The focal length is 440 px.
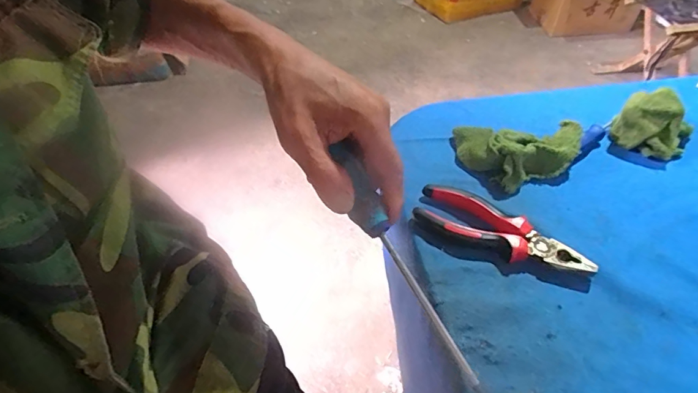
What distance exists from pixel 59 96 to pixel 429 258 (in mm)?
300

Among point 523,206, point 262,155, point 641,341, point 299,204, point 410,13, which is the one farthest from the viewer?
point 410,13

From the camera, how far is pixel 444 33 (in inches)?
78.55

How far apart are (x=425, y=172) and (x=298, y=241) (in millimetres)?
777

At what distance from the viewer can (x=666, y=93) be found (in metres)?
0.467

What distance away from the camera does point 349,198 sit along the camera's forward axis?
1.031 ft

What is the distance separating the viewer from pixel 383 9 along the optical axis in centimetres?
213.1

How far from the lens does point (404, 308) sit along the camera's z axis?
1.476 ft

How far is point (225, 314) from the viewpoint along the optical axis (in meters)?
0.400

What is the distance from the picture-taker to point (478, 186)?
451mm

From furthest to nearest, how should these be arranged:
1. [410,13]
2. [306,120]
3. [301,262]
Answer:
[410,13]
[301,262]
[306,120]

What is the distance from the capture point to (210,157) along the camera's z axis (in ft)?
4.621

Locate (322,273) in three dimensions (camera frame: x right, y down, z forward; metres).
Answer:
(-0.069, 0.200, 1.134)

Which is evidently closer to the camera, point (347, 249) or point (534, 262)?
point (534, 262)

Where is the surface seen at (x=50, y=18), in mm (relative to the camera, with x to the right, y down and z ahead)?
(-168, -100, 245)

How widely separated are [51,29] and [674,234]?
520 millimetres

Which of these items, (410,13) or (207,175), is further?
(410,13)

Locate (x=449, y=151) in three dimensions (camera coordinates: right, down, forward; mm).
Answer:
(113, -51, 492)

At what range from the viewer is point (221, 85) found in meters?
1.714

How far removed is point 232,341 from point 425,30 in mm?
1906

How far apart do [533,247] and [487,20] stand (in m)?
1.942

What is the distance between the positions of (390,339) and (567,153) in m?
0.683

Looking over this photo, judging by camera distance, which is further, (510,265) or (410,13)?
(410,13)
